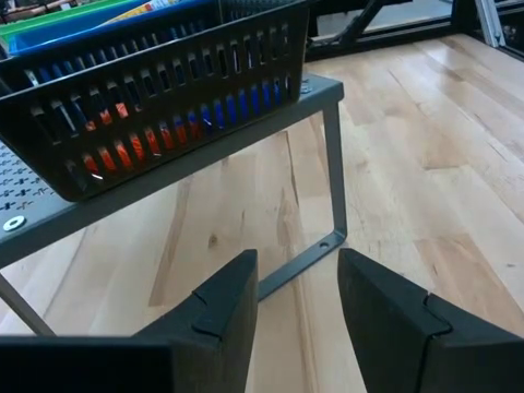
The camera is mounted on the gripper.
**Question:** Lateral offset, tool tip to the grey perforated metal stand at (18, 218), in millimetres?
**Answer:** left 123mm

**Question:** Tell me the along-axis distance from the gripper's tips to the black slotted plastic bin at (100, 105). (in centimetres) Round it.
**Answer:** 5cm

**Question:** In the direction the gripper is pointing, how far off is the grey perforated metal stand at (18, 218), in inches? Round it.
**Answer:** 2in

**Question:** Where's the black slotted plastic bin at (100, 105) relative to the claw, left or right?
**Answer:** left

